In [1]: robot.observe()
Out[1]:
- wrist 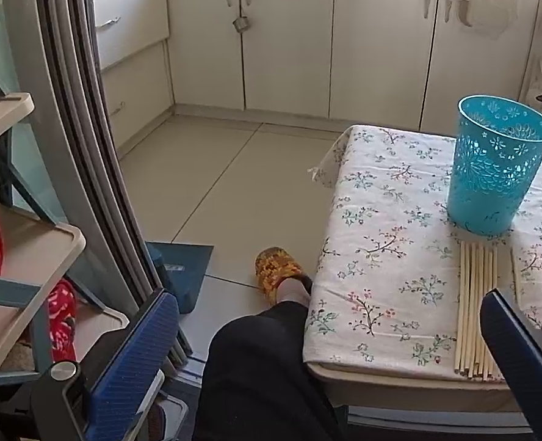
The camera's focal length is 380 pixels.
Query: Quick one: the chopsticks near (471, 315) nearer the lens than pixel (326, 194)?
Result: yes
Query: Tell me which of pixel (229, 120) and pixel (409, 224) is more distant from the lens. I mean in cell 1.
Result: pixel (229, 120)
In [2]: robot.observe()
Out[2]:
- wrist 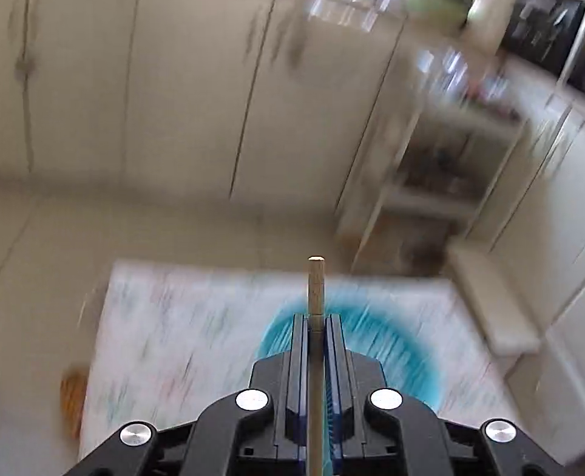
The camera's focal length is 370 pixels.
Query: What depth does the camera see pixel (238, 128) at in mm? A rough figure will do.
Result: 1086 millimetres
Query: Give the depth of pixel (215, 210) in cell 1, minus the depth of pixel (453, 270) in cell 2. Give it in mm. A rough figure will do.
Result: 269 millimetres
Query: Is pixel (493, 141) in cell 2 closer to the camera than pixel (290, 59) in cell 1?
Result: yes
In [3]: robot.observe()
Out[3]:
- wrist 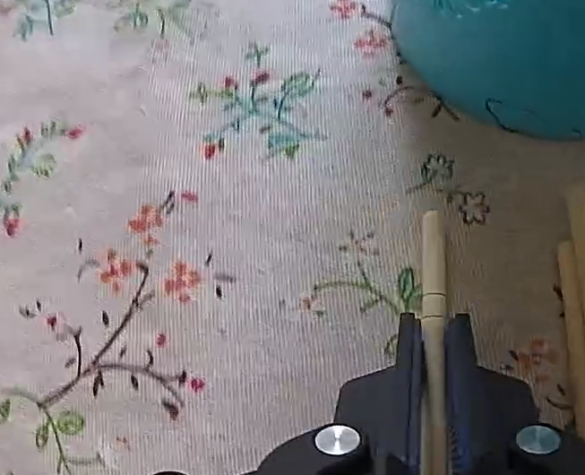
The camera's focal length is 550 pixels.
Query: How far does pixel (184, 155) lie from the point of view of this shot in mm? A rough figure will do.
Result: 156 millimetres
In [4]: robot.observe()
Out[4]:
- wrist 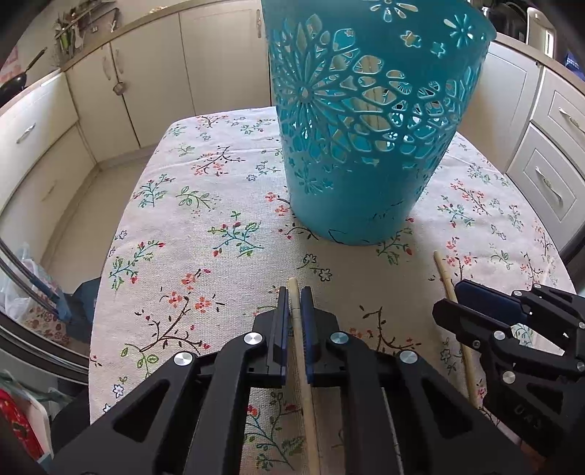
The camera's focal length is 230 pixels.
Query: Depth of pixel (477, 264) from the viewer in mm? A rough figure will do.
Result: 140 millimetres
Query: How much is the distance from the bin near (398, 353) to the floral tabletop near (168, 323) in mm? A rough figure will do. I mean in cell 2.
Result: 256 millimetres
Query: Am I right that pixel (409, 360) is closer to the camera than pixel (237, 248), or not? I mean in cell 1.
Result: yes
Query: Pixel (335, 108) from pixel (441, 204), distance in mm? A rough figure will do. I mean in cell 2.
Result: 425 millimetres
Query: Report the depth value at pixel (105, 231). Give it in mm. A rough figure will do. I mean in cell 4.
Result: 718 millimetres
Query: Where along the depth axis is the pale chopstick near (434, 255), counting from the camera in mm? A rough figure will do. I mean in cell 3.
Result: 135 millimetres
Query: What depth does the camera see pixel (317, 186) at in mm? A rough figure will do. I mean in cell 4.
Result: 125 millimetres
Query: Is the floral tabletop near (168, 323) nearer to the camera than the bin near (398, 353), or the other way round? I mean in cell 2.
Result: the bin
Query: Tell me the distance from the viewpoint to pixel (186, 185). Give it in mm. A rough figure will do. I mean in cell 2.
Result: 1205 millimetres
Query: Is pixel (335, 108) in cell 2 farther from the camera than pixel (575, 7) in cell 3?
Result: yes
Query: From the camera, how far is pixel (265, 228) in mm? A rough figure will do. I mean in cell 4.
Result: 163 millimetres
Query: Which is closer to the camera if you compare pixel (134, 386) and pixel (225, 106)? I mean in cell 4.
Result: pixel (134, 386)
